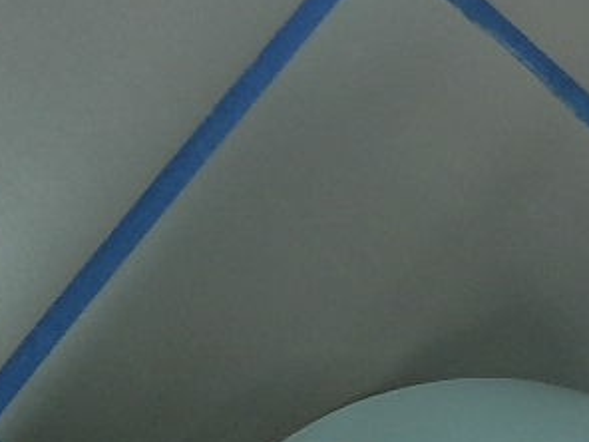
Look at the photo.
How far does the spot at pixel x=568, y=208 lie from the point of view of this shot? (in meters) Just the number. 0.350
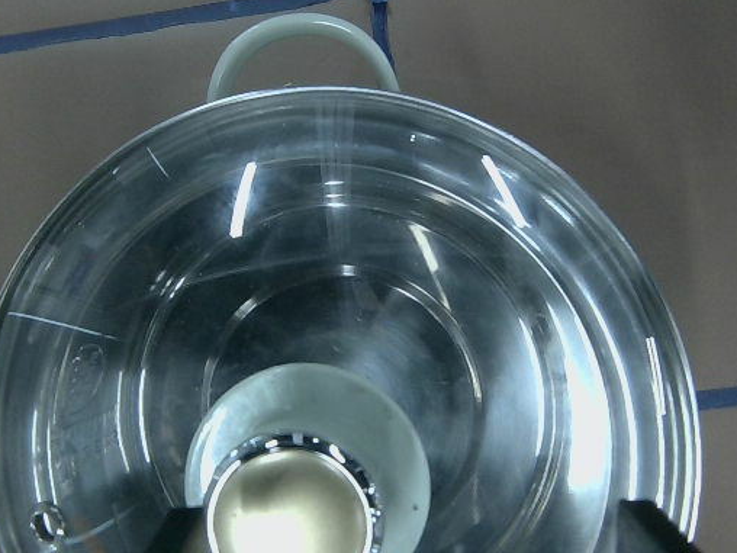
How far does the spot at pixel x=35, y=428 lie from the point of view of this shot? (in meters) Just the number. 0.239
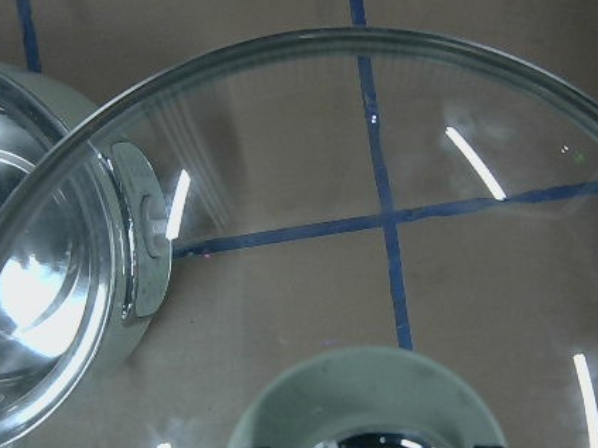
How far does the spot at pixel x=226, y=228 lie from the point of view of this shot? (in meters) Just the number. 0.492
